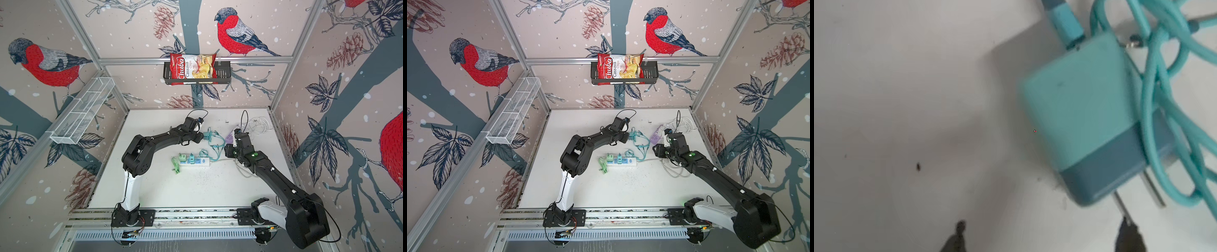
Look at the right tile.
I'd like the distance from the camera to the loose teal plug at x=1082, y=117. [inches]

5 inches

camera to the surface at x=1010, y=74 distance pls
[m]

0.14 metres

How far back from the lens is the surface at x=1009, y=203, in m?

0.14 metres

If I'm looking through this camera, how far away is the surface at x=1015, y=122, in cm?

14 centimetres

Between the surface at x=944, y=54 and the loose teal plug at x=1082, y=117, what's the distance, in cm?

6 centimetres

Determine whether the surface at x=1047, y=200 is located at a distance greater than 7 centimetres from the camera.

Yes

